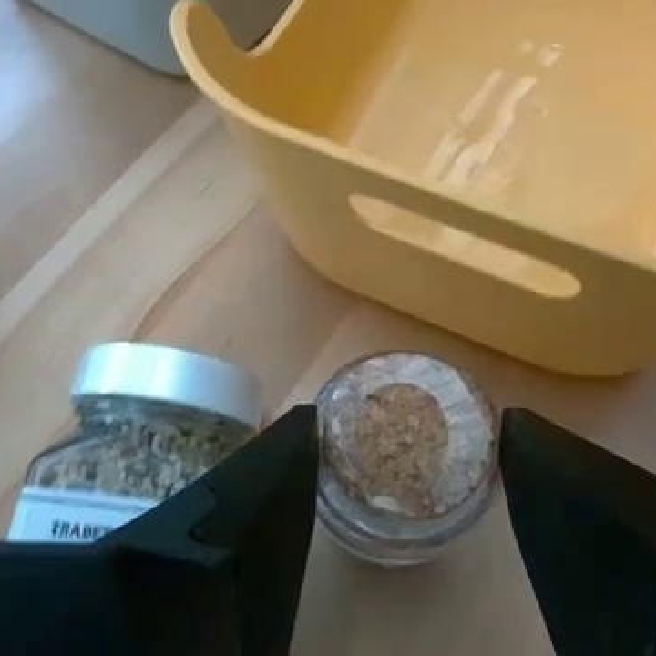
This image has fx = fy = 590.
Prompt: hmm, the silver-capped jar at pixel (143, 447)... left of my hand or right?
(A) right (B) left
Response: B

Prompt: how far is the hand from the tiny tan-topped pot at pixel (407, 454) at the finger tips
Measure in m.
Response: 0.010 m

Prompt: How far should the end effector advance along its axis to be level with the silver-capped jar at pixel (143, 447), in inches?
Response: 0.4 in

